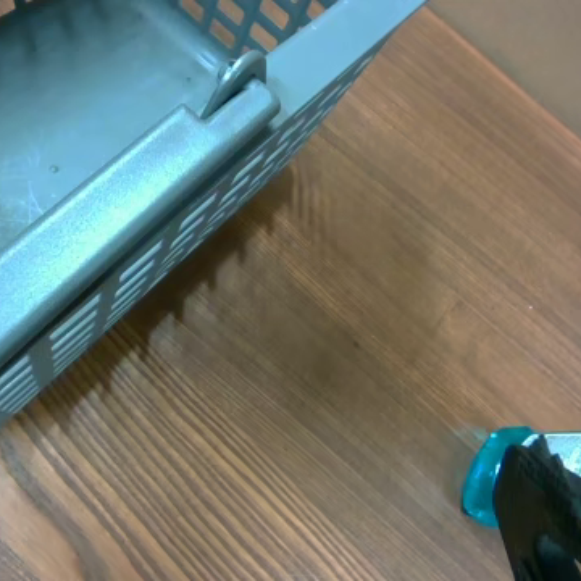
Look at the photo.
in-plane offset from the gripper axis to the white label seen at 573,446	0.217 meters right; 0.162 meters down
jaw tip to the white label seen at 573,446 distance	0.327 meters
